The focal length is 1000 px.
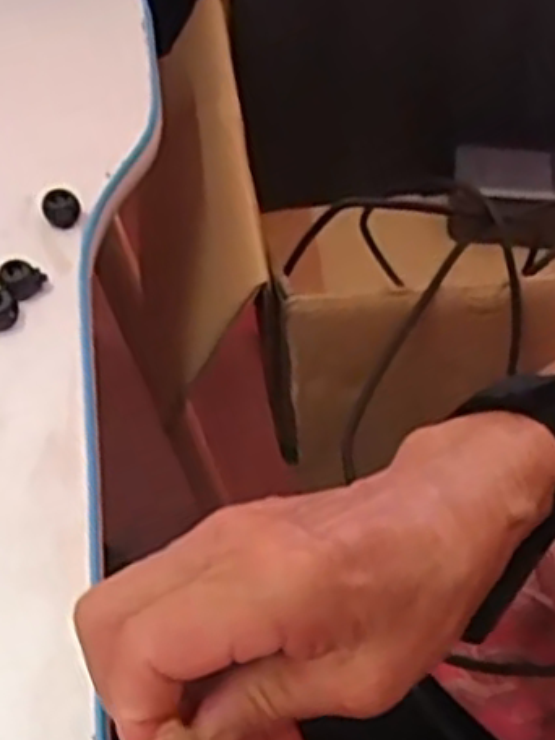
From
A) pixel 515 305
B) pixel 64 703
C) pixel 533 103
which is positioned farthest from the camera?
pixel 533 103

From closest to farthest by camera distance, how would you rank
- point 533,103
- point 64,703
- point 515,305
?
point 64,703 → point 515,305 → point 533,103

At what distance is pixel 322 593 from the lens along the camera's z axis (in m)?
0.258

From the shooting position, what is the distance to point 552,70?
0.744 meters

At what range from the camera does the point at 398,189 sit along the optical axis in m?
0.787

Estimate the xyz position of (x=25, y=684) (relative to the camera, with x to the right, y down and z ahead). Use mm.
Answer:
(-92, 116, 363)

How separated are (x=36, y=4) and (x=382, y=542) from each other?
0.469 m

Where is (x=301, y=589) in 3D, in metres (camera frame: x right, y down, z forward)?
(0.006, 0.058, 0.258)

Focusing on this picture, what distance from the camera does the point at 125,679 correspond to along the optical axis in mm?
271

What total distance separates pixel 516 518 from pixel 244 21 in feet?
1.621

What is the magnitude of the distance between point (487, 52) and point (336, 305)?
0.301 meters

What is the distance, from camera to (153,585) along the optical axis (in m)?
0.281

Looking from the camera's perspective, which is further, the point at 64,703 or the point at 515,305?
the point at 515,305

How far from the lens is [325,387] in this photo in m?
0.559

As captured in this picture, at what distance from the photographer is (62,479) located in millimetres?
419

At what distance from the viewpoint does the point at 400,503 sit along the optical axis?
29.1 centimetres

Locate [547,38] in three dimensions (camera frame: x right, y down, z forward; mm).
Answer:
(195, -234, 738)

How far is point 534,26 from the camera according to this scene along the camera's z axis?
28.99 inches

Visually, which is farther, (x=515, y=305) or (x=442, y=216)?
(x=442, y=216)

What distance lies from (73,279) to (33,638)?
0.609 ft

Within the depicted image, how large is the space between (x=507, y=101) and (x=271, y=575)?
0.572 m

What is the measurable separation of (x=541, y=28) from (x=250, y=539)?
22.86 inches
